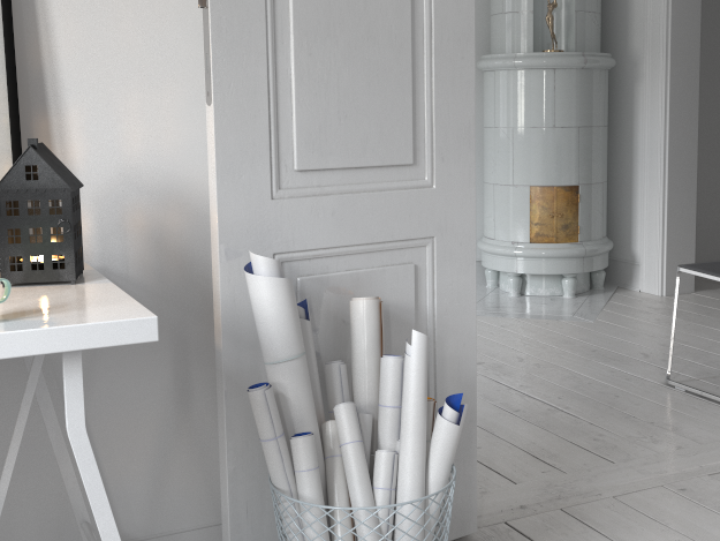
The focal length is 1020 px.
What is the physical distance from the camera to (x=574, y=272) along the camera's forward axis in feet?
18.2

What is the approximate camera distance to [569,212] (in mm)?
5518

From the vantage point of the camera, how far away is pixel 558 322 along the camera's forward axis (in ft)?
16.4

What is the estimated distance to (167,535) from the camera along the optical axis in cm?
227

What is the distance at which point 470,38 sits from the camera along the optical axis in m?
2.34

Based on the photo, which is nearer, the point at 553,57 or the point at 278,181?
the point at 278,181

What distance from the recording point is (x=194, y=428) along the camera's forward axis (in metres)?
2.26

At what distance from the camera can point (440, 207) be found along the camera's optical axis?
2351 millimetres

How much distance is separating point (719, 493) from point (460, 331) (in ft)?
3.16

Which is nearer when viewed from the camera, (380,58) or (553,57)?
(380,58)

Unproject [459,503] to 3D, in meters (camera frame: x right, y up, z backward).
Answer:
(0.24, -0.57, -2.49)

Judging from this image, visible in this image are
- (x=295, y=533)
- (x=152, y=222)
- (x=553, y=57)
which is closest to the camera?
(x=295, y=533)

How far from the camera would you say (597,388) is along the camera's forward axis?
152 inches

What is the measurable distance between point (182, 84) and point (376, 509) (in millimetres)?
952

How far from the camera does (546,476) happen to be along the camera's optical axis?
2961 mm

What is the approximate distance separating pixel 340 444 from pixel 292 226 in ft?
1.50

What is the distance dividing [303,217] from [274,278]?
203 millimetres

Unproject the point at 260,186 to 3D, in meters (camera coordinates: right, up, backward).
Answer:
(-0.20, 0.17, -2.09)

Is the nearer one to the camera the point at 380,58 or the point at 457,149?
the point at 380,58

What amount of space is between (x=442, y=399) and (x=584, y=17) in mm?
3598

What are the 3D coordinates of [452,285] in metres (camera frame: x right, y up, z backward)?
(0.22, -0.04, -2.40)

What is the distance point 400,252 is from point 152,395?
2.04 ft

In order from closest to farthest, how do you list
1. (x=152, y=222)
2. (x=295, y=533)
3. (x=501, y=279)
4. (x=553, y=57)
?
(x=295, y=533) → (x=152, y=222) → (x=553, y=57) → (x=501, y=279)
